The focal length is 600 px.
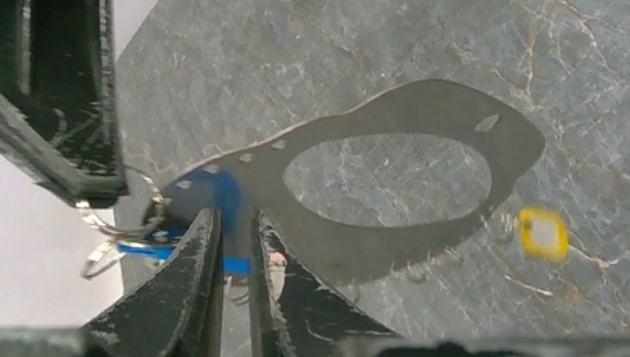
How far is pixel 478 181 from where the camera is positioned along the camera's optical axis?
46.4cm

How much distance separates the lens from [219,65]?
735 millimetres

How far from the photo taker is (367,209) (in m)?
0.536

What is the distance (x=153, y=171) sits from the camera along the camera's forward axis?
81.9 centimetres

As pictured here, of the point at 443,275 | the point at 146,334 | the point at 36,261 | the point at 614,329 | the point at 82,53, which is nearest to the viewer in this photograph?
the point at 146,334

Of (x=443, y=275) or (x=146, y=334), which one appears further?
(x=443, y=275)

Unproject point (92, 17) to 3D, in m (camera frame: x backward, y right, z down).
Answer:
(-0.177, -0.069, -0.050)

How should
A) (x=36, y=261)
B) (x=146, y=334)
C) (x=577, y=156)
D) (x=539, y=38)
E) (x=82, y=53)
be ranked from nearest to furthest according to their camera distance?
(x=146, y=334)
(x=82, y=53)
(x=577, y=156)
(x=539, y=38)
(x=36, y=261)

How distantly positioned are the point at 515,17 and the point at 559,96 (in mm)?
73

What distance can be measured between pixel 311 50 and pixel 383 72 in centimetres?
10.5

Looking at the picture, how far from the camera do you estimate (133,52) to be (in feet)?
3.020

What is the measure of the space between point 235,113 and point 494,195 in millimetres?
343

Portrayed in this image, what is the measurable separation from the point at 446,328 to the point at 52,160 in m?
0.378

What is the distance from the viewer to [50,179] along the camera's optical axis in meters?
0.150

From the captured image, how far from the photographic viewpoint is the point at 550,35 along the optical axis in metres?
0.439

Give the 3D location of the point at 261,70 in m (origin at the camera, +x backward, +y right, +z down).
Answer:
(-0.673, -0.062, -0.123)

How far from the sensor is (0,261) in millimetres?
768

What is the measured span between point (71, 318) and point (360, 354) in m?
0.851

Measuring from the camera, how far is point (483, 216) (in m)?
0.457

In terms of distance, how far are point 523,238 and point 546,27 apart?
15.0cm

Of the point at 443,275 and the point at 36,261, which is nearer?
the point at 443,275

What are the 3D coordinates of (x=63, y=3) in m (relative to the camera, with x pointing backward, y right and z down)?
(-0.178, -0.079, -0.055)

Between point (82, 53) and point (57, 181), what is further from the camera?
point (82, 53)
